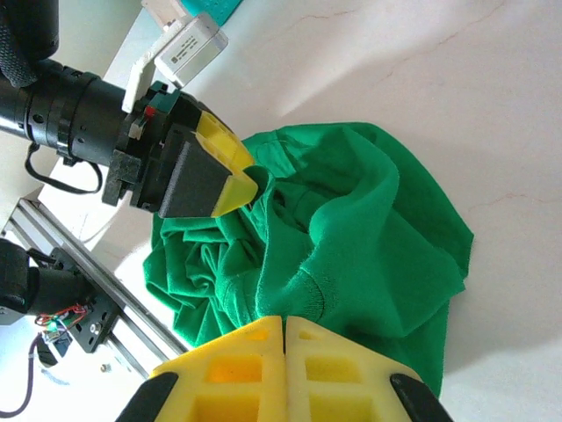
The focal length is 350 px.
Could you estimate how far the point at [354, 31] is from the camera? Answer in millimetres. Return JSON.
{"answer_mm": 382}
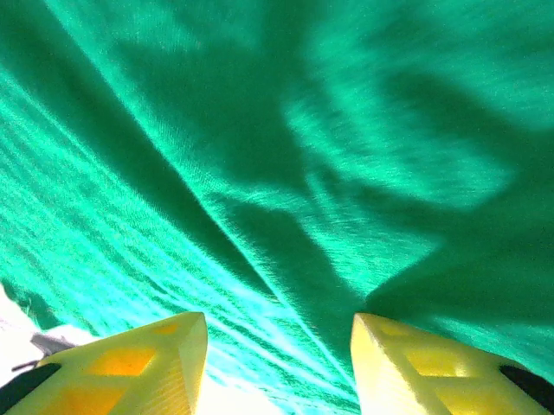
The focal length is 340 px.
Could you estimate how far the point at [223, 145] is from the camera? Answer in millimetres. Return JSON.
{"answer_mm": 76}
